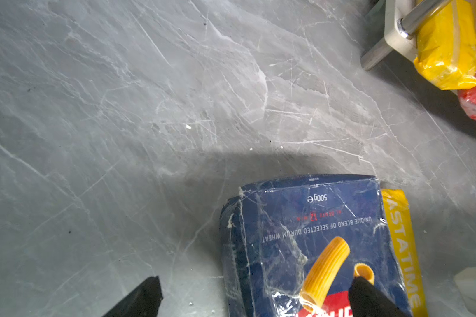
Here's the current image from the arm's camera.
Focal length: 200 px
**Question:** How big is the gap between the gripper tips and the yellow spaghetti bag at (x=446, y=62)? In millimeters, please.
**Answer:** 317 mm

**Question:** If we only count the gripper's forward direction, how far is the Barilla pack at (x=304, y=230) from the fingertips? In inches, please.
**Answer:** 2.2 in

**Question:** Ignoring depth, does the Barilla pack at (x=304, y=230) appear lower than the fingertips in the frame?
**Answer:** no

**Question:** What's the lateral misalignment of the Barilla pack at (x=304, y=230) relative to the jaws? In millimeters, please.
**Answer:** 35 mm right

